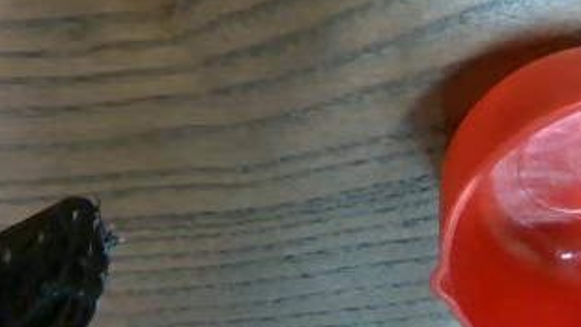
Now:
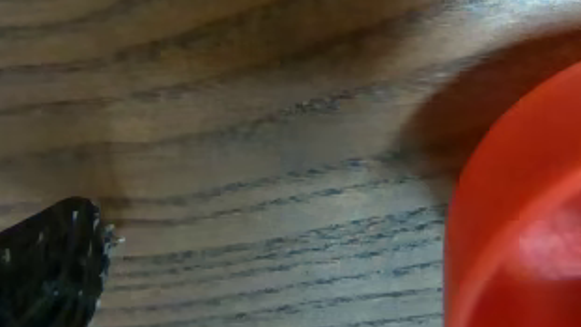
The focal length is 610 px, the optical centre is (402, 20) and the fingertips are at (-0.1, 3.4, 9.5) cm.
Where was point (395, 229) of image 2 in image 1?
[405, 190]
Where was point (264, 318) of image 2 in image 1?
[307, 259]
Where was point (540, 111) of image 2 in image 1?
[500, 96]
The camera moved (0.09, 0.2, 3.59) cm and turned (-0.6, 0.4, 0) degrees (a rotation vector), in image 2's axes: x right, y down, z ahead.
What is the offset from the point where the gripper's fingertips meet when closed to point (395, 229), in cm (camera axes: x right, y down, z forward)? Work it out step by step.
Match in image 1: (405, 190)
Lens distortion: small
Without the rotation = (405, 190) rotated by (0.6, -0.4, 0) degrees = (401, 183)
Shift in y = 183 - 229 = -46 px
Pixels from centre = 183 - 20 = 163 px
Depth = (focal length × move down - pixels from centre × move ahead) / shift = (610 × 0.2 - 163 × 3.59) / (-46) = (122 - 585.17) / (-46) = -463.17 / (-46) = 10.1 cm
Right of the camera = (x - centre x) × depth / focal length = (395 - 402) × 10.1 / 610 = -0.1 cm
Down from the camera = (y - centre y) × depth / focal length = (229 - 20) × 10.1 / 610 = 3.5 cm
Offset = (right, down, depth) - fingertips = (-0.1, 3.5, 10.1) - (-0.1, 3.4, 9.5) = (0.0, 0.1, 0.6) cm
If I closed now, would that point be between the fingertips? yes
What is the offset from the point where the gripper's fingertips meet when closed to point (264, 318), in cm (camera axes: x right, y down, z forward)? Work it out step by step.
Match in image 1: (307, 259)
Lens distortion: small
Without the rotation = (307, 259) rotated by (0.6, -0.4, 0) degrees = (303, 252)
Shift in y = 252 - 318 = -66 px
Pixels from centre = 252 - 20 = 232 px
Depth = (focal length × move down - pixels from centre × move ahead) / shift = (610 × 0.2 - 232 × 3.59) / (-66) = (122 - 832.88) / (-66) = -710.88 / (-66) = 10.8 cm
Right of the camera = (x - centre x) × depth / focal length = (264 - 402) × 10.8 / 610 = -2.4 cm
Down from the camera = (y - centre y) × depth / focal length = (318 - 20) × 10.8 / 610 = 5.3 cm
Offset = (right, down, depth) - fingertips = (-2.4, 5.3, 10.8) - (-0.1, 3.4, 9.5) = (-2.3, 1.9, 1.3) cm
If I closed now, would that point be between the fingertips? no
